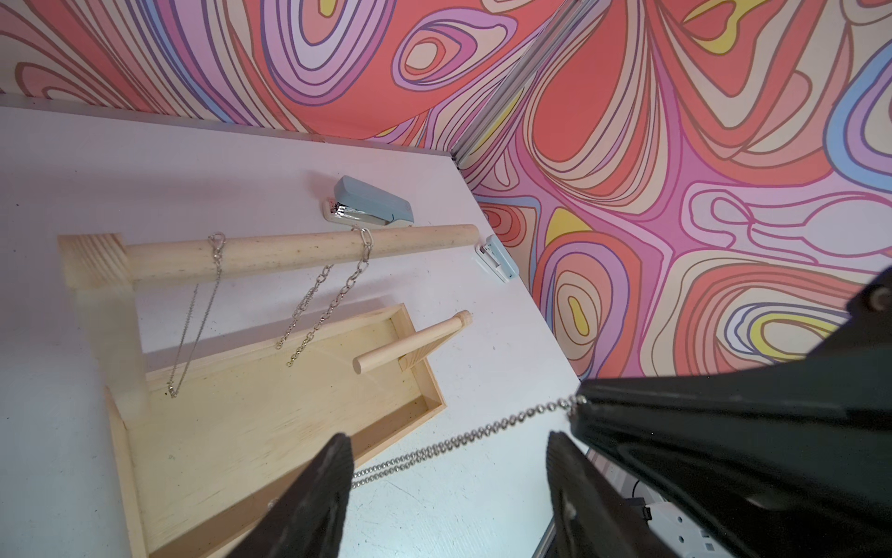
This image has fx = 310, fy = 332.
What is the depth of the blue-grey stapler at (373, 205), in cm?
52.6
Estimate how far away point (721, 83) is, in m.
0.53
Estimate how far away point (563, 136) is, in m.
0.71
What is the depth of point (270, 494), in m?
0.30
